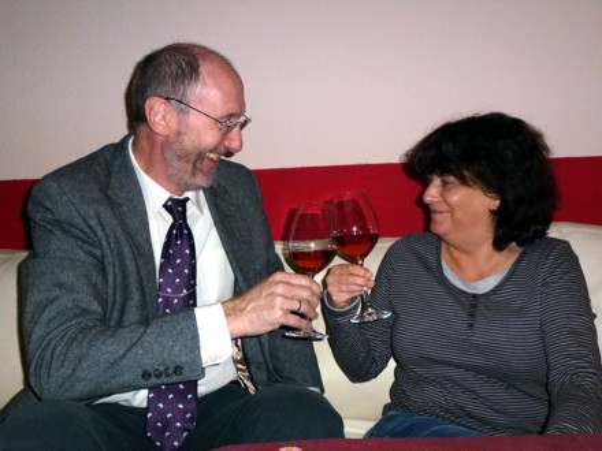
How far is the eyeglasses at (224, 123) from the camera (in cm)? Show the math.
Opposite edges: (165, 99), (251, 120)
Physical size ~ 15.1 cm
Size in the image = sqrt((251 - 165)**2 + (120 - 99)**2) = 89 px
Focal length ~ 660 px
Distance from the camera = focal length * physical size / size in the image = 660 * 15.1 / 89 = 112.0 cm
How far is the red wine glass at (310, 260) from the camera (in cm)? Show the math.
Opposite edges: (311, 202), (310, 340)
Physical size ~ 22.7 cm
Size in the image = sqrt((311 - 310)**2 + (340 - 202)**2) = 138 px
Distance from the camera = focal length * physical size / size in the image = 660 * 22.7 / 138 = 108.6 cm
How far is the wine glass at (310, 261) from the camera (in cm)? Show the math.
Opposite edges: (310, 202), (309, 340)
Physical size ~ 22.7 cm
Size in the image = sqrt((310 - 309)**2 + (340 - 202)**2) = 138 px
Distance from the camera = focal length * physical size / size in the image = 660 * 22.7 / 138 = 108.6 cm
